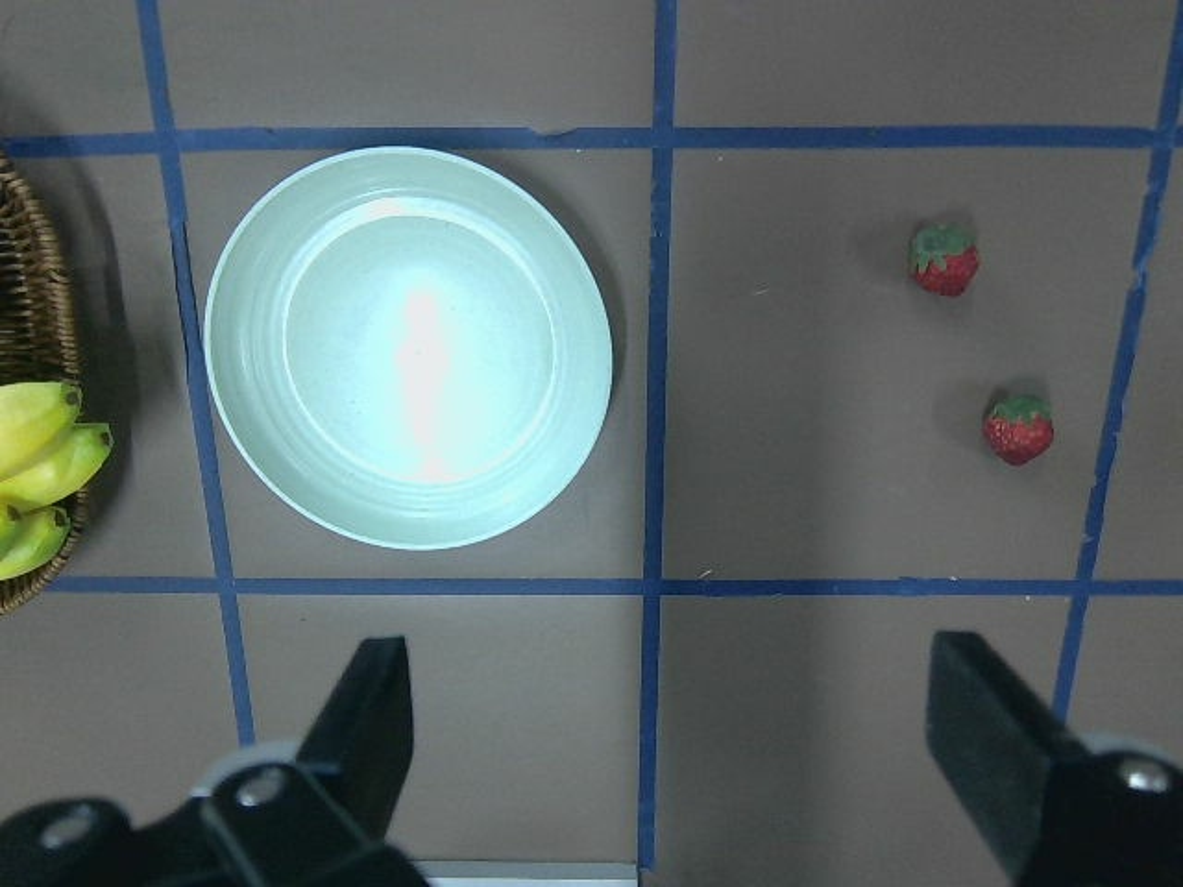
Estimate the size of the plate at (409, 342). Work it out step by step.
Actual span ≈ 19.6 cm
Opposite edges: (206, 348), (610, 348)
Span in the image = 610 - 206 = 404 px
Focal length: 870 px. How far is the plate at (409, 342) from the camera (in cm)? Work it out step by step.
Distance from the camera = focal length * actual span / span in the image = 870 * 19.6 / 404 = 42.2 cm
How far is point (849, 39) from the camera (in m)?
0.395
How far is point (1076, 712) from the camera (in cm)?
50.7
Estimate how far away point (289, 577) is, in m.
0.483
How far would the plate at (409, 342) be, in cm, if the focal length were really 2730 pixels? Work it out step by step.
Distance from the camera = focal length * actual span / span in the image = 2730 * 19.6 / 404 = 132.4 cm
